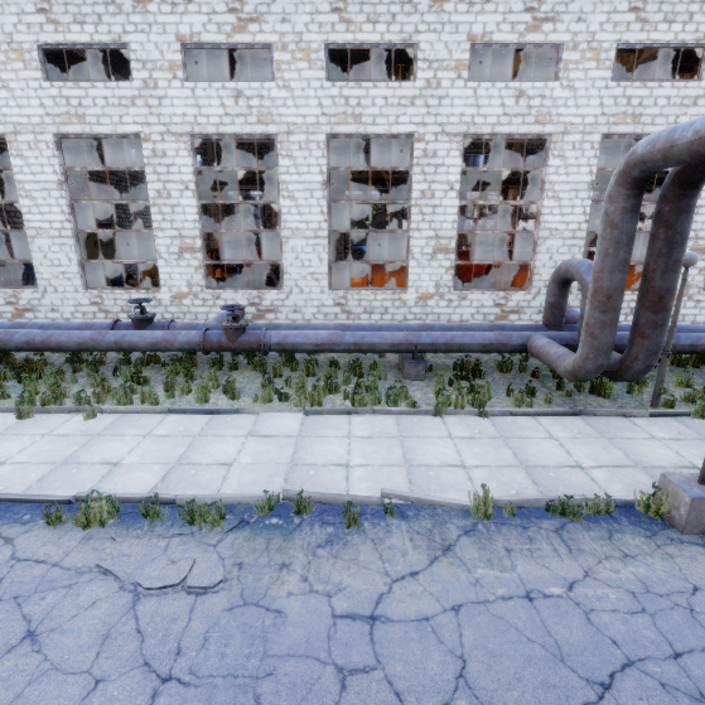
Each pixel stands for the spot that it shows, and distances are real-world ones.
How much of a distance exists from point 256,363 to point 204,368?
63.5 inches

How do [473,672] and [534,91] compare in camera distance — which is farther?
[534,91]

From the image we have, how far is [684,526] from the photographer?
533 centimetres

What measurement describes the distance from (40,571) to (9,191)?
19892 millimetres

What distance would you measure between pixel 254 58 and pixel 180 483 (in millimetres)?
19318

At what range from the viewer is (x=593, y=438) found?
25.7ft

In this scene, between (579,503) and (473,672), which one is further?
(579,503)

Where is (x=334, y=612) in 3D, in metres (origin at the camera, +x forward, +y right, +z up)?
(4.29, -0.19, -2.76)

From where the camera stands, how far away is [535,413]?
28.9 feet

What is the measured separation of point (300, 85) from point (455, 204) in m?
6.31

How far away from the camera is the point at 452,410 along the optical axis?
8850 millimetres

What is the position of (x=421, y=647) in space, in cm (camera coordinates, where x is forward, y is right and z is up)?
(392, 67, -287)

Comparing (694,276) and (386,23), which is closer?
(386,23)

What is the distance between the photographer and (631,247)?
7240 mm

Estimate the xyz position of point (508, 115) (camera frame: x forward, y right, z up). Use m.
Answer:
(13.02, 5.05, 7.66)

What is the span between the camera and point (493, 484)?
6.44 m

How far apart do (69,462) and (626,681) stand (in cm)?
822

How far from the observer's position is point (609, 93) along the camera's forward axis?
1281 centimetres

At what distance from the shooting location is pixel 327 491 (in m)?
6.28

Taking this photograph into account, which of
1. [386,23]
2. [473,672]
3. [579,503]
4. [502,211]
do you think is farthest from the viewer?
[502,211]

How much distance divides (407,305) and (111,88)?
1200 cm

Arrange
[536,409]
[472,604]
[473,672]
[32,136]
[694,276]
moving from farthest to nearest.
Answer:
[694,276] → [32,136] → [536,409] → [472,604] → [473,672]

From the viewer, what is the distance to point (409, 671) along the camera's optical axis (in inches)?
146
